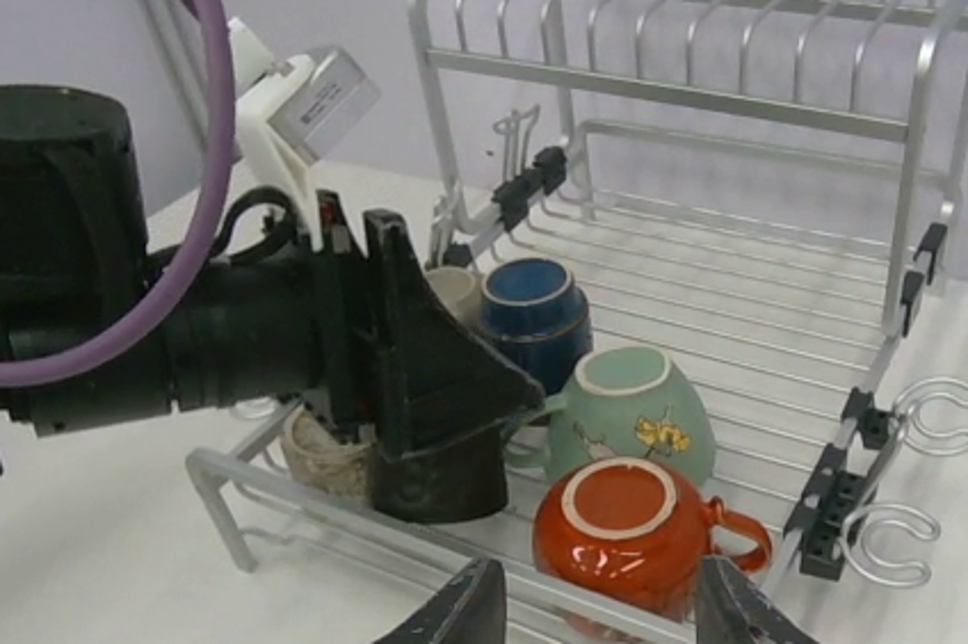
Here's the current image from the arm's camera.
Could you work out how far sideways the hand needs to shift to line up with the blue mug at (537, 309)? In metres, please. Left: 0.039 metres.
distance from camera to the mint-green mug at (628, 405)? In metres, please. 0.444 metres.
Exercise: find the lateral displacement from the fingertips to the mint-green mug at (628, 405). In metres, please. Right: 0.008 metres.
Is the blue mug at (537, 309) still farther away than 0.2 metres along the line the tool tip is pointing? Write 1 for yes and 0 for no. 1
